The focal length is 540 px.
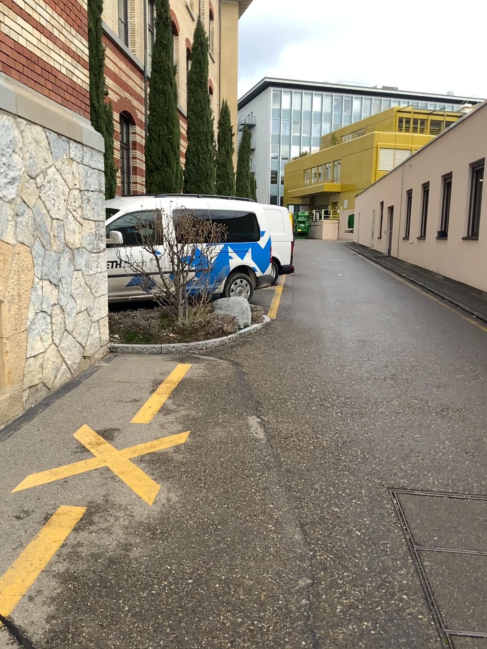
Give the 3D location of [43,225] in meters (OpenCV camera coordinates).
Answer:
(-1.62, -0.75, 4.38)

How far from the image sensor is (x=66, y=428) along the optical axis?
3.85 meters

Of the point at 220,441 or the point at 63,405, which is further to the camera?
the point at 63,405

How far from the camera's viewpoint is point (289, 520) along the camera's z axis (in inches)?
111

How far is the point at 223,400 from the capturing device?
4531 mm

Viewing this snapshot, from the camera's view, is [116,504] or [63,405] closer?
[116,504]

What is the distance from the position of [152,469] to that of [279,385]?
1.94 meters

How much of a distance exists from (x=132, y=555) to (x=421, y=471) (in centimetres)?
189

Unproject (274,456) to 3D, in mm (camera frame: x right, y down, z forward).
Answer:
(207, 916, 3555)

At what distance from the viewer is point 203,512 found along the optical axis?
284cm

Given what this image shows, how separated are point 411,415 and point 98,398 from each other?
2547mm

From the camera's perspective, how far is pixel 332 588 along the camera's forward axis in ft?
7.59

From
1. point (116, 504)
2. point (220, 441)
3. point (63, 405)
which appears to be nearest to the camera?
point (116, 504)

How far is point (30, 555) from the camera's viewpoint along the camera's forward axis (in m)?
2.41

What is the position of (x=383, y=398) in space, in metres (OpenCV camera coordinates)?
(1.22, 0.70, 4.69)

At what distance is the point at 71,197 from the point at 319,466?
3.24 meters

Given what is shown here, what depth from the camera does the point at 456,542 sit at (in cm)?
267

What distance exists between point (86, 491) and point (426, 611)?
1.81 meters

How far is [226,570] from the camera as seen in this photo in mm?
2383

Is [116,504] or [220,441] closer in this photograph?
[116,504]

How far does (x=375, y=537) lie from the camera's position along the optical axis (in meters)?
2.68

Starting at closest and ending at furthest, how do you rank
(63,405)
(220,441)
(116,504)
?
(116,504) < (220,441) < (63,405)

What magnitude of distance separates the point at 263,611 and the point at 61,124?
406 cm
